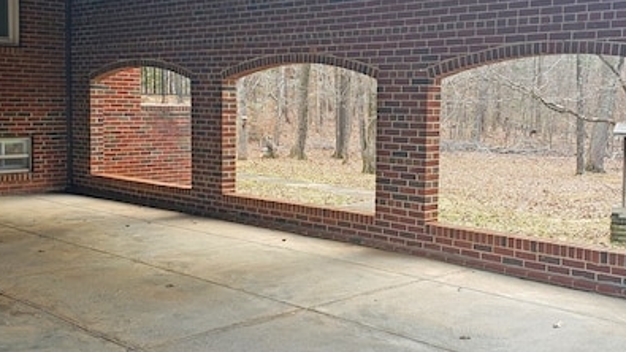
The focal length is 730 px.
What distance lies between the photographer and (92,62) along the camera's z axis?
10935mm

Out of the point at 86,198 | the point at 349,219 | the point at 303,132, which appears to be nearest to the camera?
the point at 349,219

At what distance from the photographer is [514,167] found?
19500 millimetres

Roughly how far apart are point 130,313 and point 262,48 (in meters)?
4.01

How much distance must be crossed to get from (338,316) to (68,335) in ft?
5.58

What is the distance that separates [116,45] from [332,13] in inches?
163

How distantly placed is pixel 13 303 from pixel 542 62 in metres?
20.9

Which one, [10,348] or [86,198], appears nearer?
[10,348]

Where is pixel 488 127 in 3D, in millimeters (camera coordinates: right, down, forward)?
(7011, -1924, 28876)

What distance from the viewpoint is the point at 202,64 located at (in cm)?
903

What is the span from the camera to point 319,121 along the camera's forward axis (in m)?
30.8

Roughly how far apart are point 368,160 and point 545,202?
20.4 feet

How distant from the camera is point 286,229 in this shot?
8210mm

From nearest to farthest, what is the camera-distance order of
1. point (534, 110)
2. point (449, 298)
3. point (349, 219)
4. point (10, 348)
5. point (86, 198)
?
point (10, 348), point (449, 298), point (349, 219), point (86, 198), point (534, 110)

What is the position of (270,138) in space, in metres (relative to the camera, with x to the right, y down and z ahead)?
(-1.43, -1.26, 24.83)

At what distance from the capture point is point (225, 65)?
8.71m

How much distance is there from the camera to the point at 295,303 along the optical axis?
531 centimetres

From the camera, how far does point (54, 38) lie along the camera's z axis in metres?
11.3

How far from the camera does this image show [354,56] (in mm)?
7321

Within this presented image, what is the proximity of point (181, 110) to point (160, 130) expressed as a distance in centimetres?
48

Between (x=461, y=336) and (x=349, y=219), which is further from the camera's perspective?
(x=349, y=219)

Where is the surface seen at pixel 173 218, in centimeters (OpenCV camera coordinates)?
(-170, 51, 914)

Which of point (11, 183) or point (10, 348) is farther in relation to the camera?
point (11, 183)
